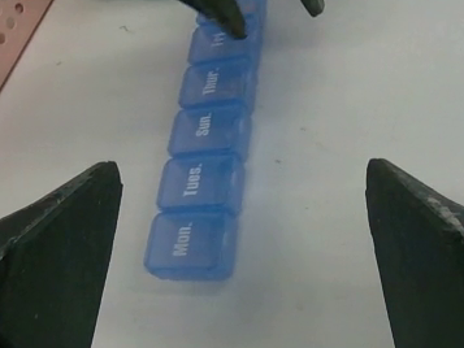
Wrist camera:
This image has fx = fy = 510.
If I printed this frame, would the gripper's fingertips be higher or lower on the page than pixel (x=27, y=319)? higher
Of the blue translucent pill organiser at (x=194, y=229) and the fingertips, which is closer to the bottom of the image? the blue translucent pill organiser at (x=194, y=229)
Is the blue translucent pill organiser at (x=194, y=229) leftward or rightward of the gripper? left
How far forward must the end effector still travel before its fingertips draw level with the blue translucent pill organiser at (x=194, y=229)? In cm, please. 1.9
